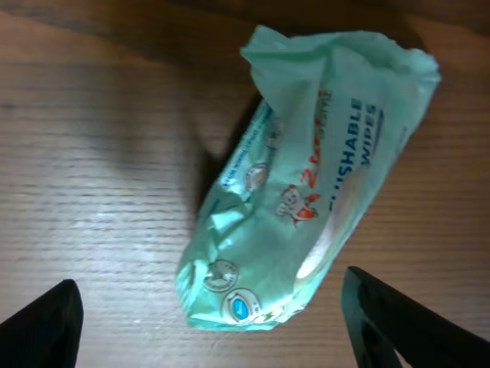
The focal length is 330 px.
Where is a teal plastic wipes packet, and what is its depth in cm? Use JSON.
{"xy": [346, 86], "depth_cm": 9.5}
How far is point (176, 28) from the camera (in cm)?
11.8
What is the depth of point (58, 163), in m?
0.130
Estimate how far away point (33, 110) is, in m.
0.123
